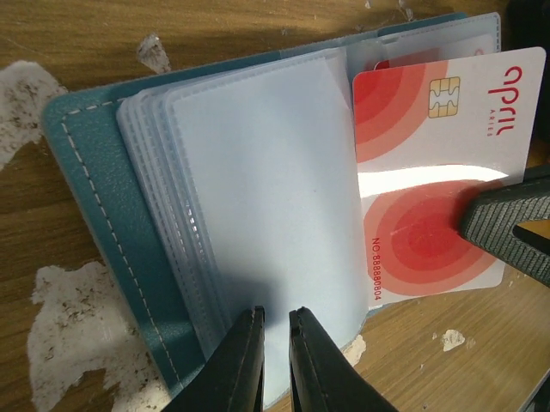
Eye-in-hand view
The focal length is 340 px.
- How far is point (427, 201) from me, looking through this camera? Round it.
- 11 cm
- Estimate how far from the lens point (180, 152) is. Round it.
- 7 cm
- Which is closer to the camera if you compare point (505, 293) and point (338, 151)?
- point (338, 151)
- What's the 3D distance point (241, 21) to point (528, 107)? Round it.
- 9 cm
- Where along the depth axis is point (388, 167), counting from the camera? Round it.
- 11 cm
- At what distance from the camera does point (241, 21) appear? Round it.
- 9 cm
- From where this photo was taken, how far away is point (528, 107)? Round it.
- 10 cm
